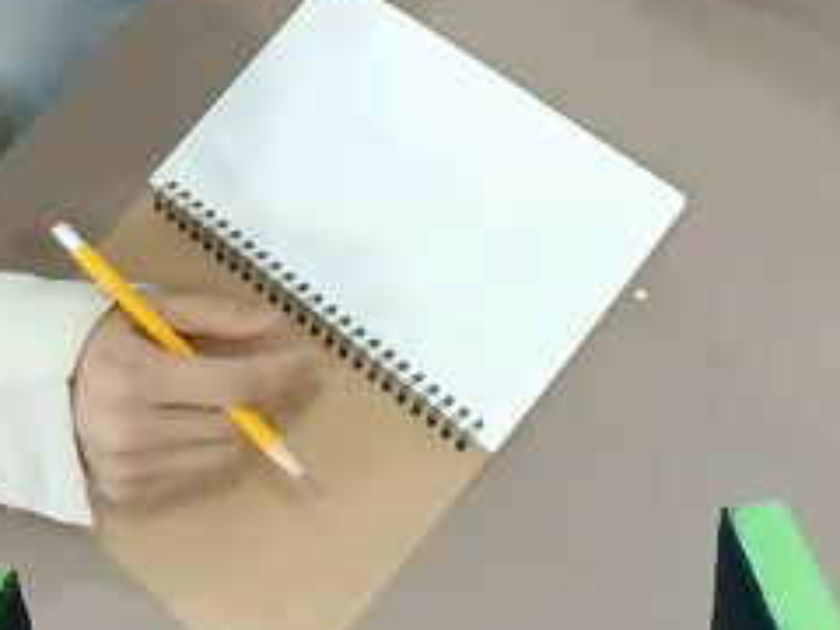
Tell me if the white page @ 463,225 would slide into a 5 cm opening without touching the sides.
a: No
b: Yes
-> a
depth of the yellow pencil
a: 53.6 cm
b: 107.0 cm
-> a
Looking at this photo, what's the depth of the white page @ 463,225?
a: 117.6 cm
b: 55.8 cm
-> b
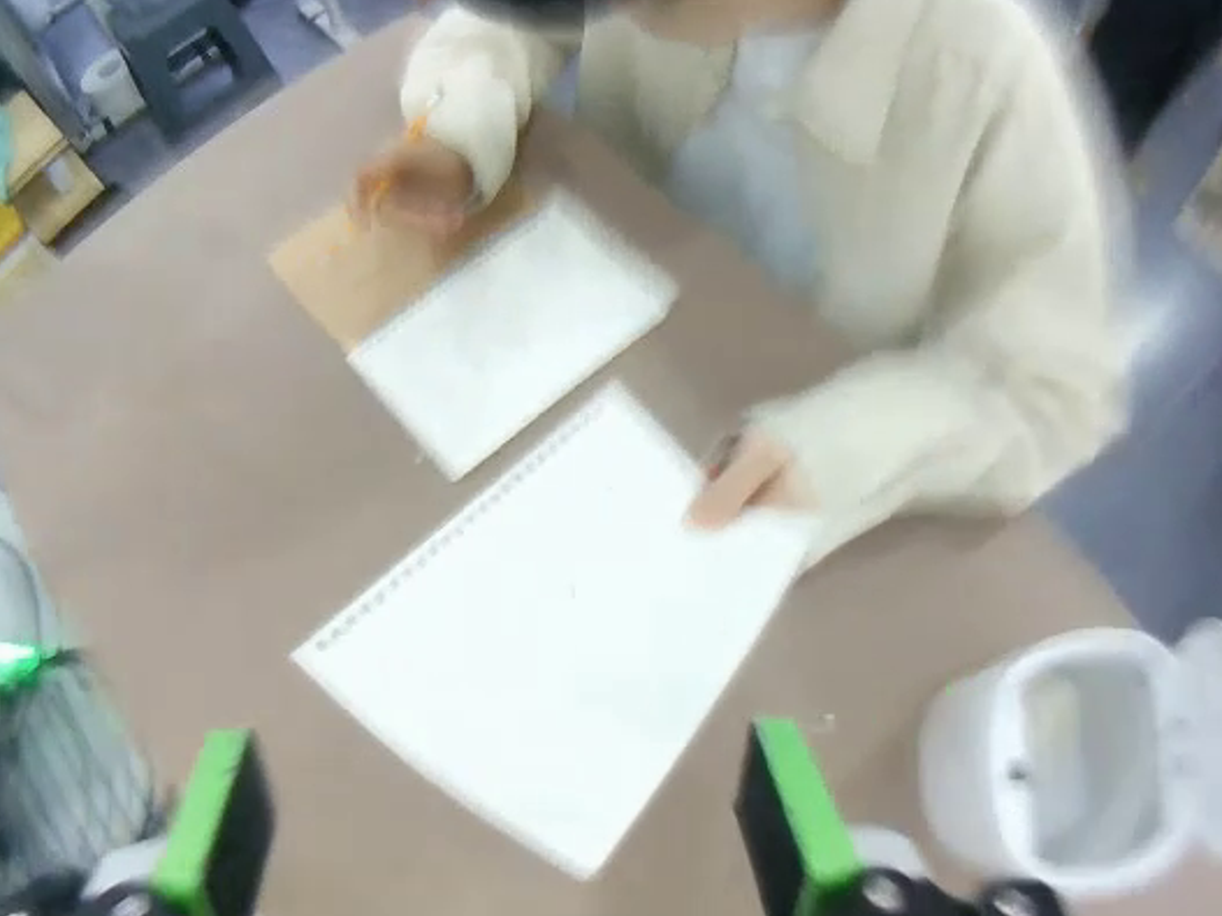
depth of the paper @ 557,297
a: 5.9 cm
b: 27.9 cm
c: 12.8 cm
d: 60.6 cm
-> d
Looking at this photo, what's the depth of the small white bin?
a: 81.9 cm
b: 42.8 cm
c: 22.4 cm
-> b
